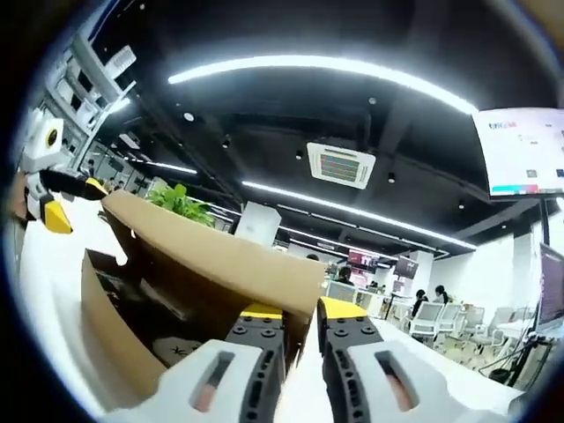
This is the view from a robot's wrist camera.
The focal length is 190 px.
<question>What depth would a depth sensor at the camera report for the spot at pixel x=193, y=86?
[A] 6.5 ft
[B] 14.3 ft
[C] 68.6 ft
[D] 31.4 ft</question>
<answer>A</answer>
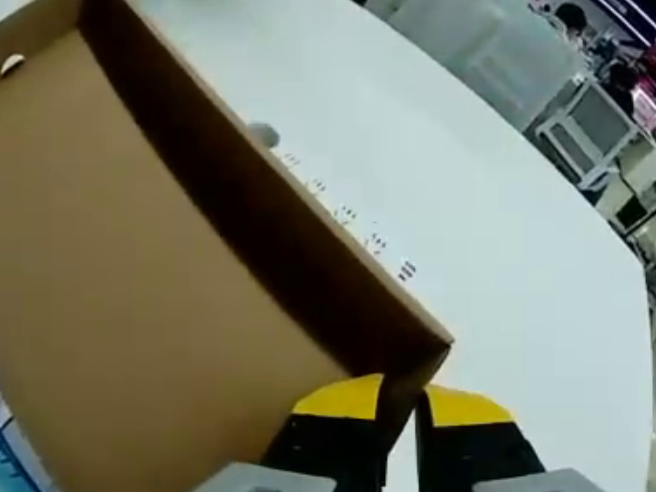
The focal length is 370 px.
<question>What depth would a depth sensor at the camera report for the spot at pixel x=562, y=285?
[A] 2.7 ft
[B] 5.0 ft
[C] 1.5 ft</question>
<answer>C</answer>
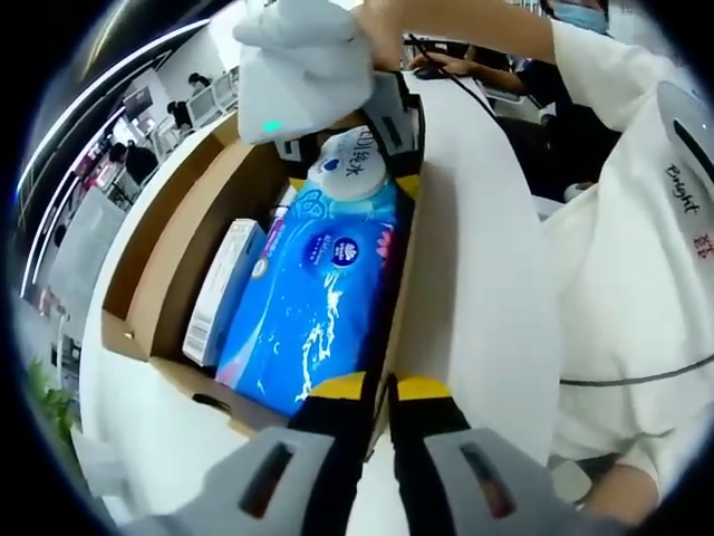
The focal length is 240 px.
<question>What depth would a depth sensor at the camera report for the spot at pixel x=235, y=309?
[A] 0.2 ft
[B] 0.1 ft
[C] 0.5 ft</question>
<answer>C</answer>
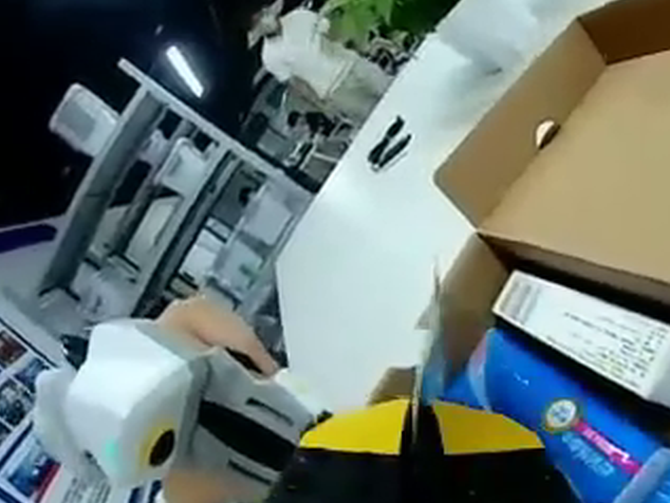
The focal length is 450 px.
<question>What depth would a depth sensor at the camera report for the spot at pixel x=599, y=26?
[A] 1.6 ft
[B] 0.7 ft
[C] 1.1 ft</question>
<answer>B</answer>
